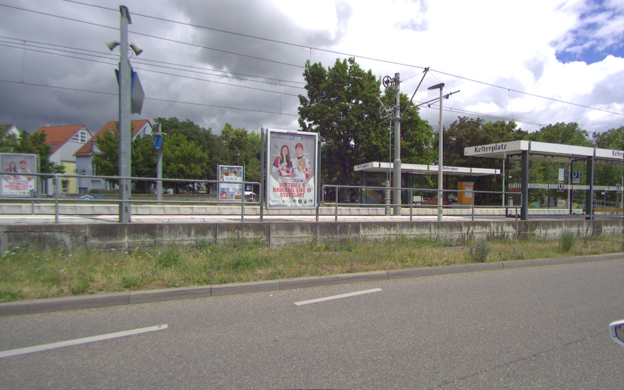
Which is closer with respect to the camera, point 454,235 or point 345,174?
point 454,235

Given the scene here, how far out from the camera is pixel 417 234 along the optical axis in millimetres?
9115

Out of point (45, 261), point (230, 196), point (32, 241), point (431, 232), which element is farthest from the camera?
point (230, 196)

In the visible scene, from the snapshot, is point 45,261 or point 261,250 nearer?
point 45,261

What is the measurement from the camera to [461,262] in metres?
6.62

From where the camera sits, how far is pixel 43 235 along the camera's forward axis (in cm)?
588

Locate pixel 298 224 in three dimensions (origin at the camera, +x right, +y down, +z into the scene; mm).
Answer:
(-375, 636, 7741)

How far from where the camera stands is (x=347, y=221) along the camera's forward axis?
8281mm

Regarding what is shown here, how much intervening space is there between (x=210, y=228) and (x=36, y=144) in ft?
139

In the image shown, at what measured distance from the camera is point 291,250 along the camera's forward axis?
643cm

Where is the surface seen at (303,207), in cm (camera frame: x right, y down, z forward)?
(-27, 23, 790)

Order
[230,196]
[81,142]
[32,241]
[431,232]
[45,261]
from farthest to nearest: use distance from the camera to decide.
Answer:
[81,142], [230,196], [431,232], [32,241], [45,261]

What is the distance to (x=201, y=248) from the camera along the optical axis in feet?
22.3

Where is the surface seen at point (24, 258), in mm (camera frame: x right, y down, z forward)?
(-4763, 969, 5264)

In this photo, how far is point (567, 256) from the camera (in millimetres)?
7829

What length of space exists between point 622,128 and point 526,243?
98477 mm

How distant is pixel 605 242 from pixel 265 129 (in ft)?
34.0

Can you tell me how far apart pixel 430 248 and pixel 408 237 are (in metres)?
1.08

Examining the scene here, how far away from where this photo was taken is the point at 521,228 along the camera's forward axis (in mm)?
10855

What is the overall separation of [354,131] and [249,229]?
824 inches

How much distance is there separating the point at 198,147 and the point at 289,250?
36.5 metres

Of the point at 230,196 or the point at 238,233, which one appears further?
the point at 230,196

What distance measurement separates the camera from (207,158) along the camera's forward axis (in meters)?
46.3
